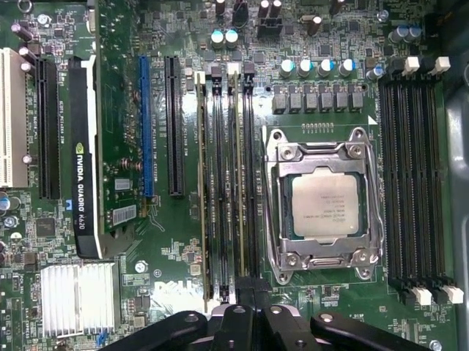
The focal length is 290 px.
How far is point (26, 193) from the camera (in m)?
0.187
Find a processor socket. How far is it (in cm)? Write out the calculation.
Location: (322, 205)
Edges: (264, 205), (378, 199)
Size in the image = sqrt((378 - 264)^2 + (205 - 199)^2) = 114 px
True size: about 7.6 cm
Depth = focal length * true size / size in the image = 290 * 7.6 / 114 = 19.3 cm
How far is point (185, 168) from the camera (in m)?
0.191
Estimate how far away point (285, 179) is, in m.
0.190
